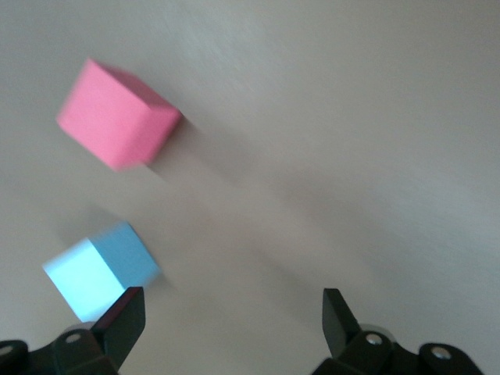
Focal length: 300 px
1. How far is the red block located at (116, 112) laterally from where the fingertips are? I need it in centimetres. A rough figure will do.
Left by 10 centimetres.
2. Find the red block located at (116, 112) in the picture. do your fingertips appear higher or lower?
Lower.
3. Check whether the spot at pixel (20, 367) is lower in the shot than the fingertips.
Yes.
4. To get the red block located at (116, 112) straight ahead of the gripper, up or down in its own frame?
Up.
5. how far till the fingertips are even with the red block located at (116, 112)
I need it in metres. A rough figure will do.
0.08 metres.
